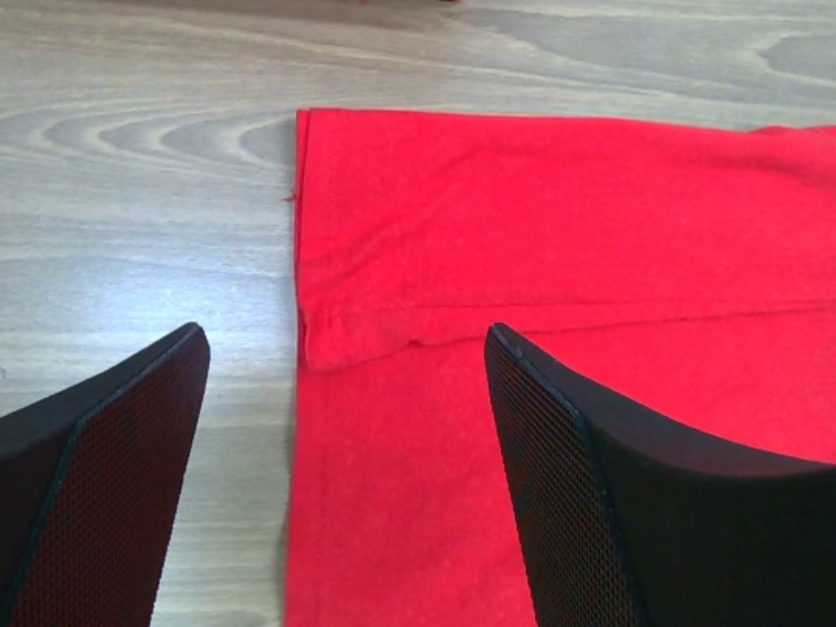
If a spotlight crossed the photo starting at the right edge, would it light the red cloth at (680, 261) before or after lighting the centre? Before
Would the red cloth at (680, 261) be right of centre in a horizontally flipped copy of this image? No
